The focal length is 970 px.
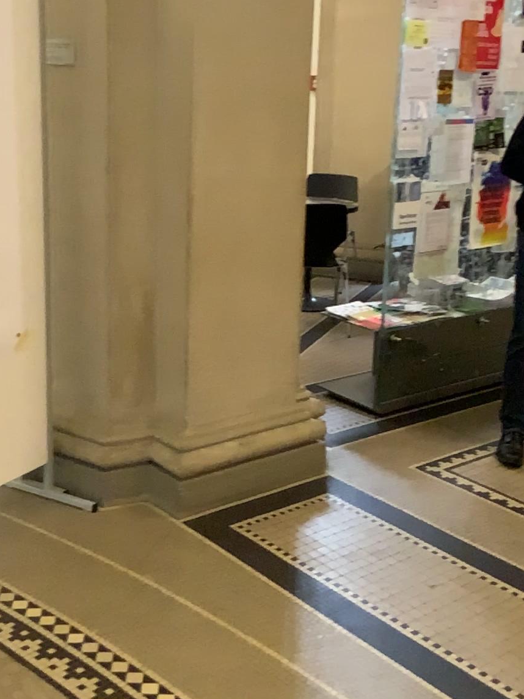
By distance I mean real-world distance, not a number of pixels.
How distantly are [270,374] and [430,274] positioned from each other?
122cm

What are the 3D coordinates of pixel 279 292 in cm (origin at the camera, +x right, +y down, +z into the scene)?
(7, -22, 367)

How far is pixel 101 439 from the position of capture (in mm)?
3627

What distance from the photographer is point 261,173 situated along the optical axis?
3469mm

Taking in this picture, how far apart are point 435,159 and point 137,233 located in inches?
65.1

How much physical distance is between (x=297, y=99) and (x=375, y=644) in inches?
73.8

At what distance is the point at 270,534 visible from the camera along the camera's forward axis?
338 centimetres

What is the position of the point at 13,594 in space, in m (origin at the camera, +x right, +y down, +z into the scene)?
(-0.74, 0.72, 2.92)

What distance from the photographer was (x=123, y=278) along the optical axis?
347 centimetres

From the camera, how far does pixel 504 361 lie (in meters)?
4.66

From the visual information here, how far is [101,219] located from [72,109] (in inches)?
15.5

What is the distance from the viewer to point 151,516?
346 centimetres

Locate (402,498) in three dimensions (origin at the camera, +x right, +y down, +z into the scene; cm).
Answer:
(53, 56, 370)

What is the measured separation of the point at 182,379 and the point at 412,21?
6.26 feet

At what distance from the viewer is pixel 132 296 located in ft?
11.5

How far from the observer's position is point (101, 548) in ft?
10.6

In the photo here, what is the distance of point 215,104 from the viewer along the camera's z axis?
3.29 metres

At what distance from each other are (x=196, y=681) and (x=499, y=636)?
0.88 m
